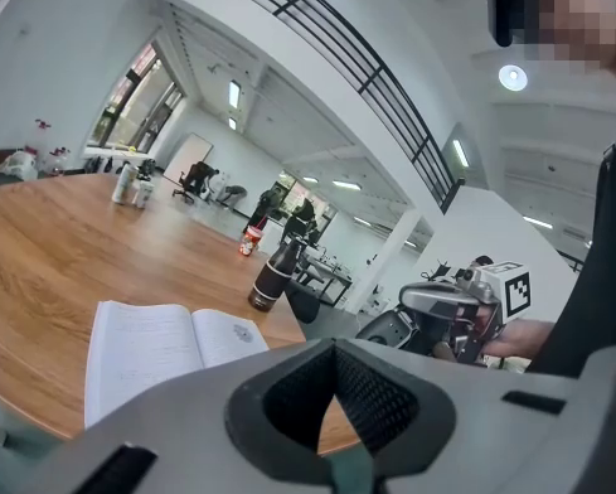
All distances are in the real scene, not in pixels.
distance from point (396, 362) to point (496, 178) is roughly 6.72 meters
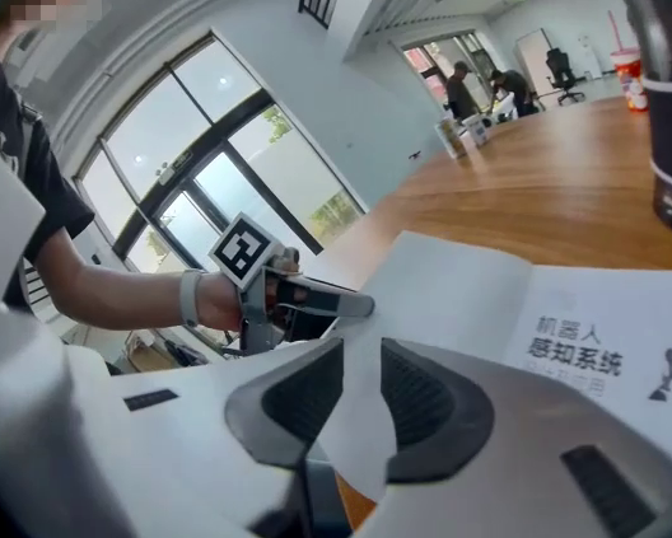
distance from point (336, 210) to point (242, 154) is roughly 1.69 meters
